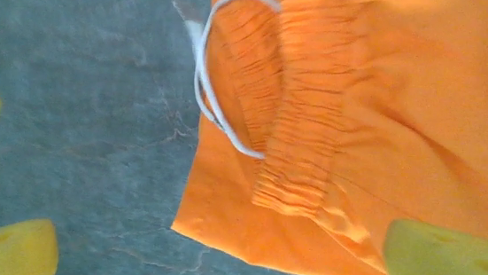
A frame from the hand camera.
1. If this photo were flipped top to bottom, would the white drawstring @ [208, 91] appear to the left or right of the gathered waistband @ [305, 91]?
left
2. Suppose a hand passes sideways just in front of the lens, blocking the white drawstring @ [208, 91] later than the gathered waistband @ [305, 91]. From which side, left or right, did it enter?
right
